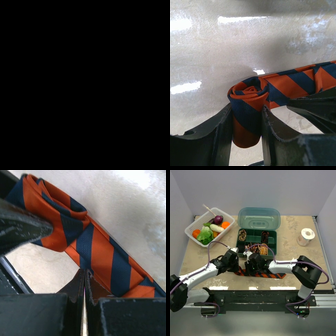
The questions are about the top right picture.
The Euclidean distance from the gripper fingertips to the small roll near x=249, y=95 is 3.2 centimetres.
